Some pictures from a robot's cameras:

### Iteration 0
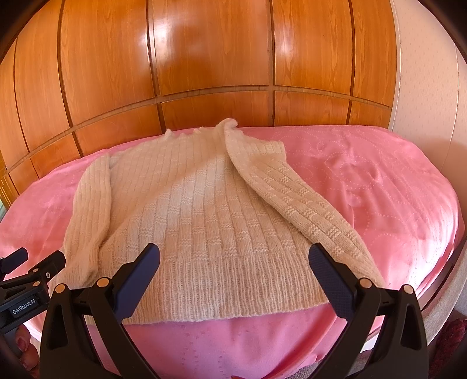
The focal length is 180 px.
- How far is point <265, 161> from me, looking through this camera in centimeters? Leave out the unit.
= 32.0
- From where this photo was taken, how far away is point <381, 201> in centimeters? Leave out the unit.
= 27.0
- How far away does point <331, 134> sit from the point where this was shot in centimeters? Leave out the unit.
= 51.7

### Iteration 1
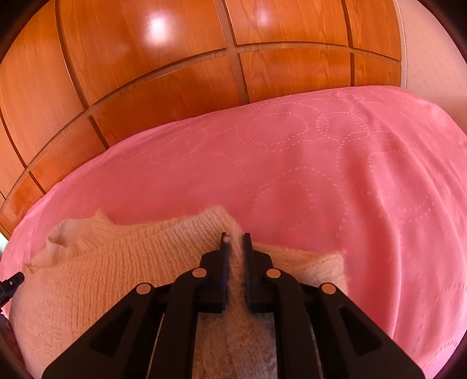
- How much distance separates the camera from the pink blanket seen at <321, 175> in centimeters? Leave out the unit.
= 16.9
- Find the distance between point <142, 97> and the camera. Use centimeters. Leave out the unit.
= 34.1
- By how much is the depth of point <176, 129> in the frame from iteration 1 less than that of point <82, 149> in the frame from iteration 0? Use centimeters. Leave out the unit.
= 15.6
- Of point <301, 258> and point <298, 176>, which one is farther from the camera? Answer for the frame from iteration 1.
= point <298, 176>
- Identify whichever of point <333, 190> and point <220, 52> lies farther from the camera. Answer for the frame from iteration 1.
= point <220, 52>
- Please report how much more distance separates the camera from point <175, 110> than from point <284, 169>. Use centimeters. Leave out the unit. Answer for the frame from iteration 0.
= 22.9
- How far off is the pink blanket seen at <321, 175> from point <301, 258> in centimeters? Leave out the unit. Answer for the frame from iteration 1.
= 9.9
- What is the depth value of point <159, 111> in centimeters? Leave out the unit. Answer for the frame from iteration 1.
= 37.9
